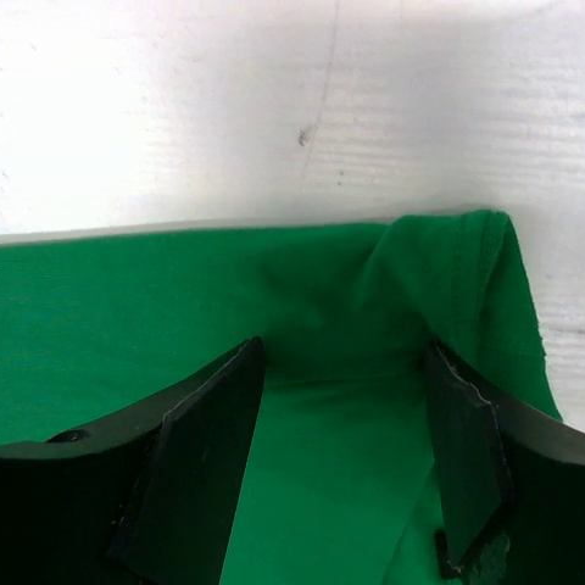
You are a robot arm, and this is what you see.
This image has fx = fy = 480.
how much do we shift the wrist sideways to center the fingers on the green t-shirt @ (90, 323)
Left by 8.7 cm
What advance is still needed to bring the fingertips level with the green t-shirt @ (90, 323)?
1.4 cm
